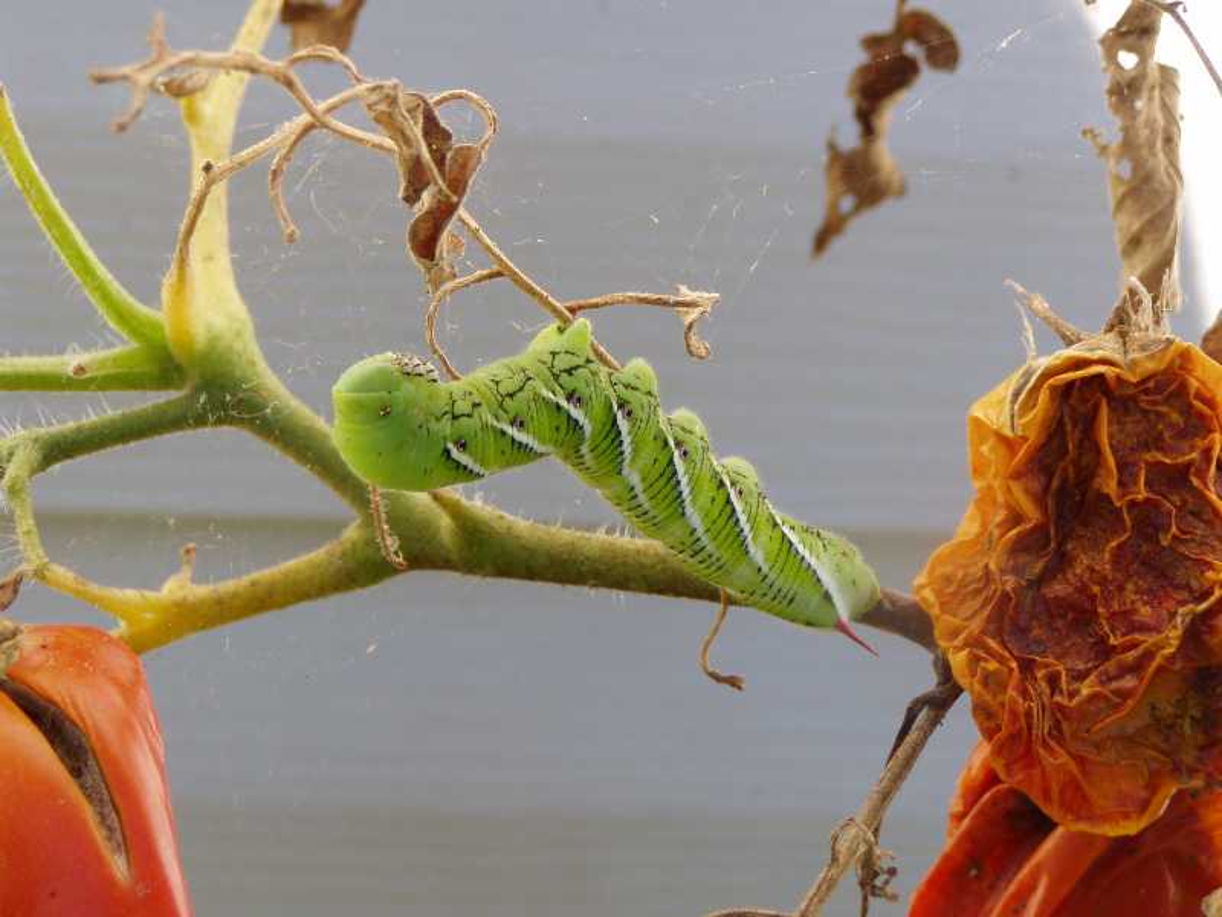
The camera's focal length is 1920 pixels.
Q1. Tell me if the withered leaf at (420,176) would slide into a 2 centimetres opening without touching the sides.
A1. yes

